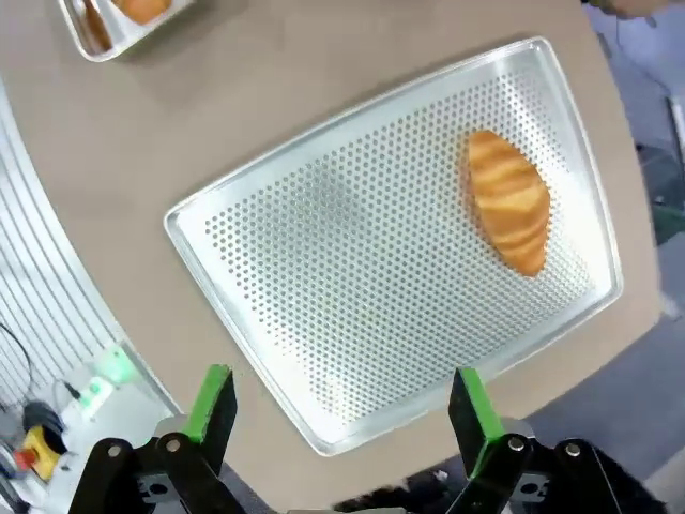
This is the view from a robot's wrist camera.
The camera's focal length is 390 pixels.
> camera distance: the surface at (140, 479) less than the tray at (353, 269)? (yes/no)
yes
